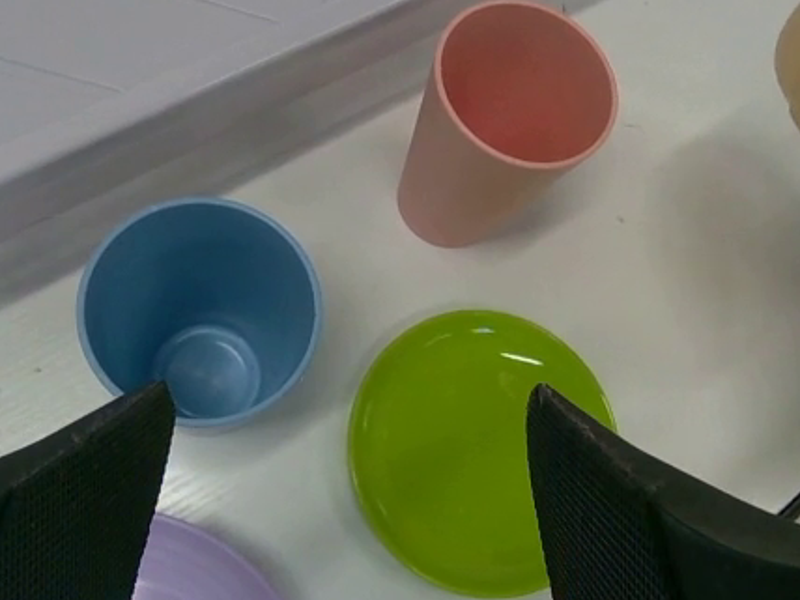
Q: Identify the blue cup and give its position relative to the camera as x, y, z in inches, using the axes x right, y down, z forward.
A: [-3.3, -0.4, 13.9]
